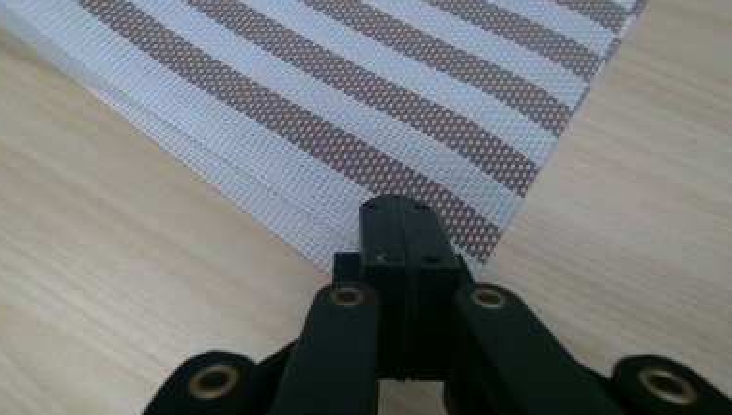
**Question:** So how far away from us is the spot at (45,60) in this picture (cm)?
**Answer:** Its depth is about 13.2 centimeters.

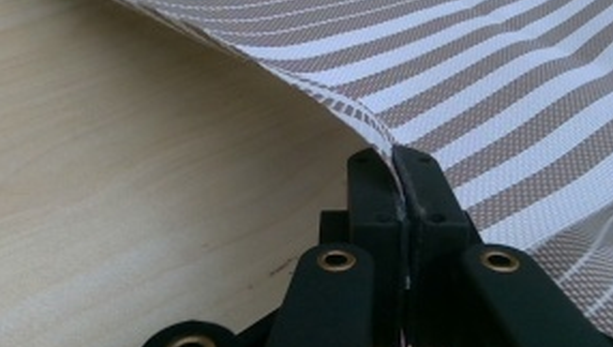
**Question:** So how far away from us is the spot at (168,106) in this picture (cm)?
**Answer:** Its depth is about 20.4 centimeters.

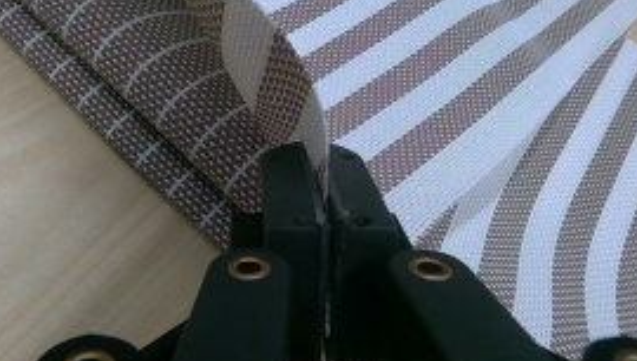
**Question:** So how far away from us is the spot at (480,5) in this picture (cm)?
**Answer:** Its depth is about 23.6 centimeters.

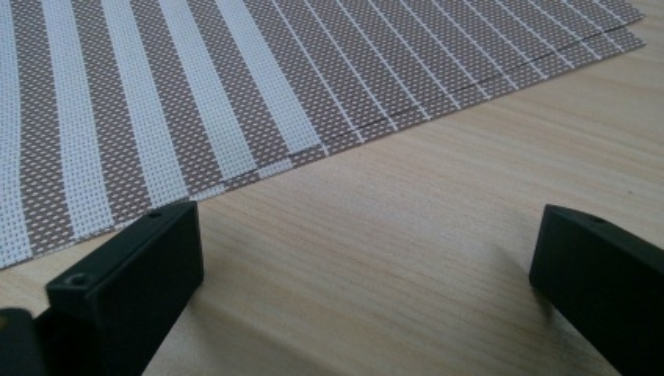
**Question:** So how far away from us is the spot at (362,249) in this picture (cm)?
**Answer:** Its depth is about 10.0 centimeters.

